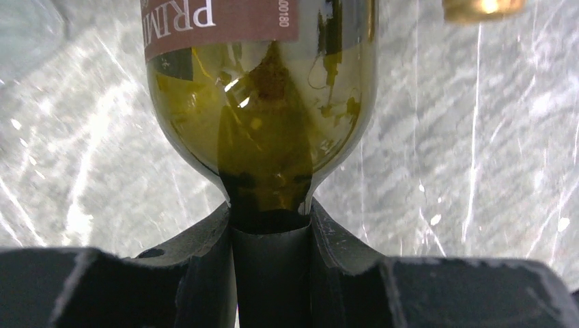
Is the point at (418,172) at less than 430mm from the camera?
yes
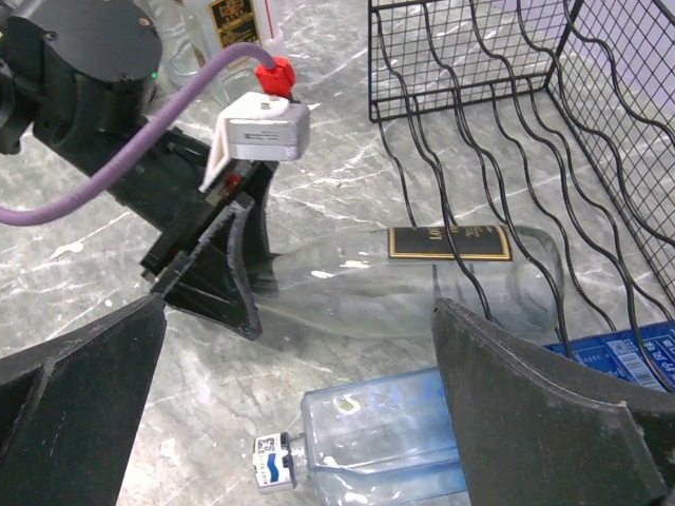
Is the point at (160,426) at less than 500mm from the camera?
yes
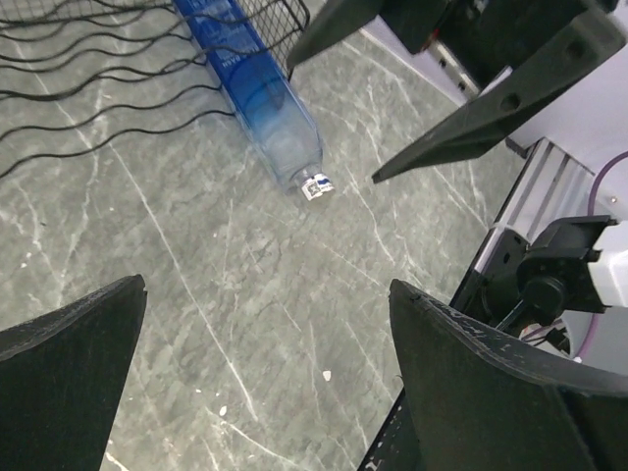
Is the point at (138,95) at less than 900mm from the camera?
yes
